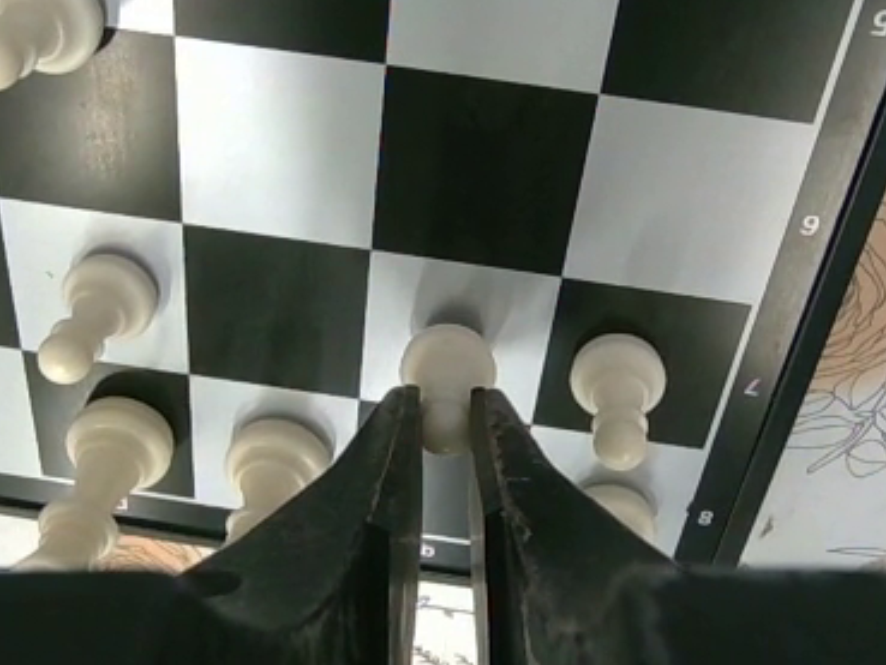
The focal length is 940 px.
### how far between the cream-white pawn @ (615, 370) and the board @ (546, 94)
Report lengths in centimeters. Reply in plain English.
Around 4.7 centimetres, point to point.

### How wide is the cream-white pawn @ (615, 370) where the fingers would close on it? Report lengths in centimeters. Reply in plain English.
My estimate is 1.4 centimetres.

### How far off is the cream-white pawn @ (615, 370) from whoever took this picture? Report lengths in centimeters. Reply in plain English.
Depth: 15.5 centimetres.

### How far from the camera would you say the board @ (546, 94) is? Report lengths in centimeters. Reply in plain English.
Somewhere near 13.8 centimetres.

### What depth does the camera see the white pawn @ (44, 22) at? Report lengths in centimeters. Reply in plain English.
Maybe 12.8 centimetres.

